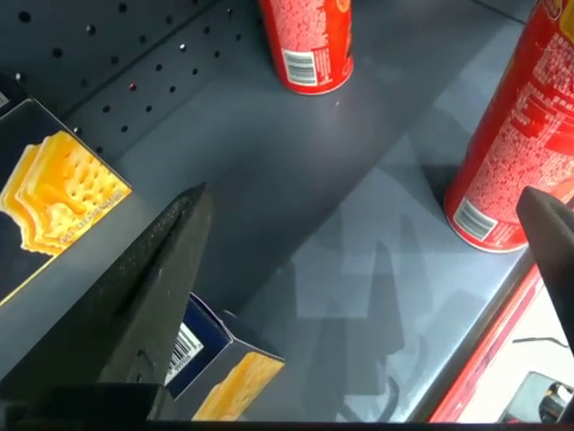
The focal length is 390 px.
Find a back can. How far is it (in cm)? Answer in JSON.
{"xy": [309, 43], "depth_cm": 26.8}
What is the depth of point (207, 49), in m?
0.319
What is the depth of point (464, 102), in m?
0.319
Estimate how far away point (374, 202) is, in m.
0.283
